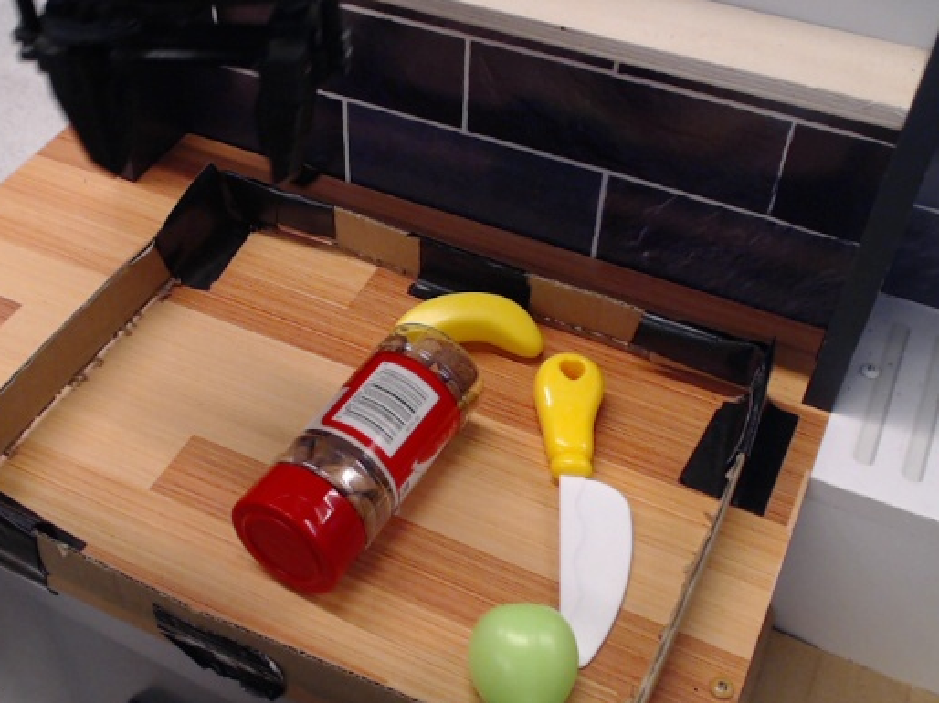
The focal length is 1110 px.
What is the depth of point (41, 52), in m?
0.326
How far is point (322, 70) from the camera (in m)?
0.332
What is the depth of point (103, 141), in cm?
35.2
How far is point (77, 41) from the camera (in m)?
0.331
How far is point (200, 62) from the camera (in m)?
0.335
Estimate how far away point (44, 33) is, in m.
0.327
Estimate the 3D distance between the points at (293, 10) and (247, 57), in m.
0.020
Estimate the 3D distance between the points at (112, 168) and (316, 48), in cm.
8.3
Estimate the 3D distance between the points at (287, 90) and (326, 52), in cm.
1.6
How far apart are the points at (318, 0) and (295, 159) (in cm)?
5.4
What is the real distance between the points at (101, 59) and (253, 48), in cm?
4.8
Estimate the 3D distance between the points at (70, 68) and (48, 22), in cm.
1.5
